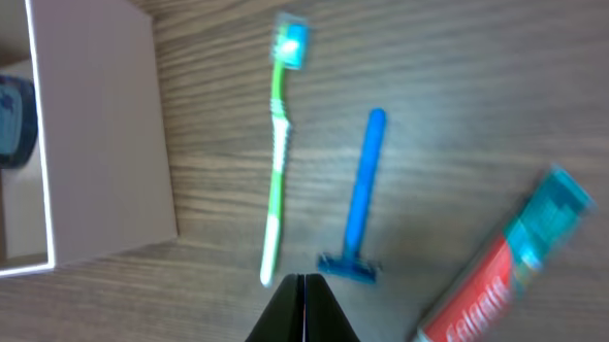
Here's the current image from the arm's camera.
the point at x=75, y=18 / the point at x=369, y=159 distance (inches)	8.0
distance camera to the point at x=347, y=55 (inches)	9.3
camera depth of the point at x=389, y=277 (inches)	8.8
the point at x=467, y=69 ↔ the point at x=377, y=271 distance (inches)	5.7
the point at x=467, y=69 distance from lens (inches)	8.5
